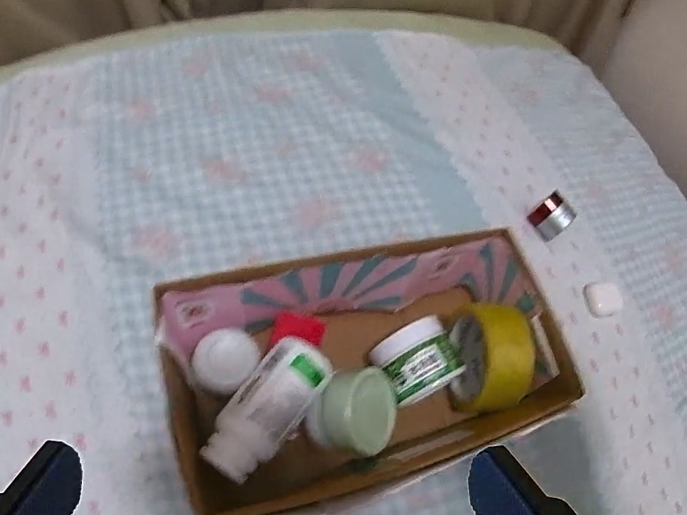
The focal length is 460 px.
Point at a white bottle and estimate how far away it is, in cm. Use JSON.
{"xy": [270, 403], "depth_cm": 31.0}
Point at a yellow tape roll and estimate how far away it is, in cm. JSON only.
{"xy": [492, 335], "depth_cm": 34.1}
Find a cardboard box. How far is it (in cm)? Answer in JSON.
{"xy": [299, 461], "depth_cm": 37.9}
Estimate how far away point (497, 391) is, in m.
0.34
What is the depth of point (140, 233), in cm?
46.1
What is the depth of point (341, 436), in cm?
33.8
